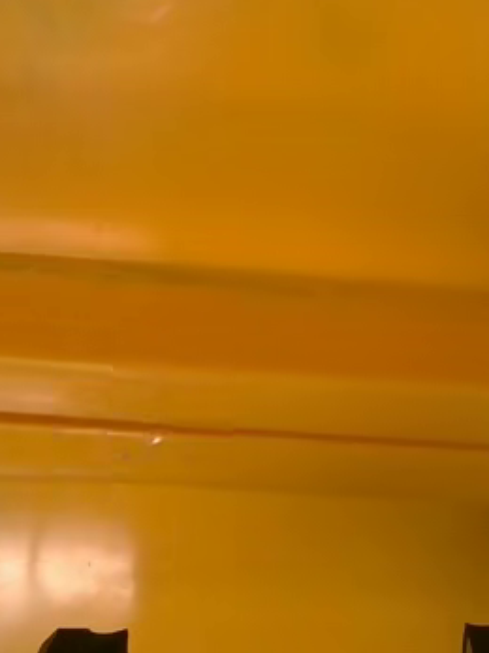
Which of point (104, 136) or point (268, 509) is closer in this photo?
point (104, 136)

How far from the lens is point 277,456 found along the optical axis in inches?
7.10

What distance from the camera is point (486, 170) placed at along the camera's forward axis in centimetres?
21.8

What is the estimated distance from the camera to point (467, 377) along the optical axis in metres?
0.179

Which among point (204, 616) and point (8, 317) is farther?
point (204, 616)

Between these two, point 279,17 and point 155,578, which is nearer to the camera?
point 279,17

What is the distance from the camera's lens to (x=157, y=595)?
0.898ft

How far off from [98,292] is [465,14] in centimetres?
13.1

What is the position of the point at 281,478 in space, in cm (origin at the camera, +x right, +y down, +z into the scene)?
(0.9, 3.7, 18.2)

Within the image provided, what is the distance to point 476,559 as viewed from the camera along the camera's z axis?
266 millimetres

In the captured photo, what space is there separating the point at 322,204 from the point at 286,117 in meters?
0.028

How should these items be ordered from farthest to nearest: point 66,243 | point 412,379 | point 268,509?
point 268,509
point 66,243
point 412,379

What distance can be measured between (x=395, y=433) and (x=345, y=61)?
107 mm

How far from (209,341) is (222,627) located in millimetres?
140

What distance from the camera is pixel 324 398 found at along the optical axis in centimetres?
17.4

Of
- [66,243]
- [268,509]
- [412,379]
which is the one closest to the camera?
[412,379]

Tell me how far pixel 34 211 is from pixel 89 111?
3.5 cm

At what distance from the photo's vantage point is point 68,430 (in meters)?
0.179

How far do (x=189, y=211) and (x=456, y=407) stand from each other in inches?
3.95

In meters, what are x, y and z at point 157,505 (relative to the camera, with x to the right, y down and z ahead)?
(-0.030, 0.062, 0.261)

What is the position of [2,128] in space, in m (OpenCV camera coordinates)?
(-0.070, -0.057, 0.218)

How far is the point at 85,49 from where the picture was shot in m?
0.210

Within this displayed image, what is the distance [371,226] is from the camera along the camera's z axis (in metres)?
0.225
